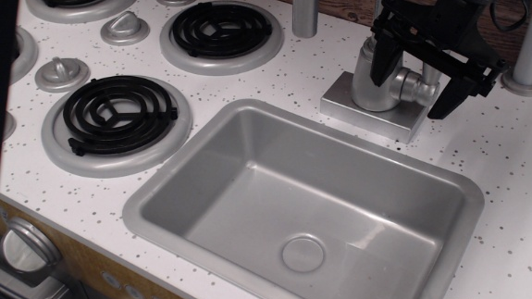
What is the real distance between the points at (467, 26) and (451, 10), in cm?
1.6
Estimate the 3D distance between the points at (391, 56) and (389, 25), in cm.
2.5
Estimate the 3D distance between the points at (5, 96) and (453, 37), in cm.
32.1
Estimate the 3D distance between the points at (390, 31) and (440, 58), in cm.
4.2
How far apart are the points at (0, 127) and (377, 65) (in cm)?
33.6
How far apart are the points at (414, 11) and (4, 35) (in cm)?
33.2
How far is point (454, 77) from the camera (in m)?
0.412
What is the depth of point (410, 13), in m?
0.409
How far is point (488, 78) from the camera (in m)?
0.408
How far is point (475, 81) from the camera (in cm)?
40.4
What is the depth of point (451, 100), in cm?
42.3
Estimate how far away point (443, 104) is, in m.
0.430
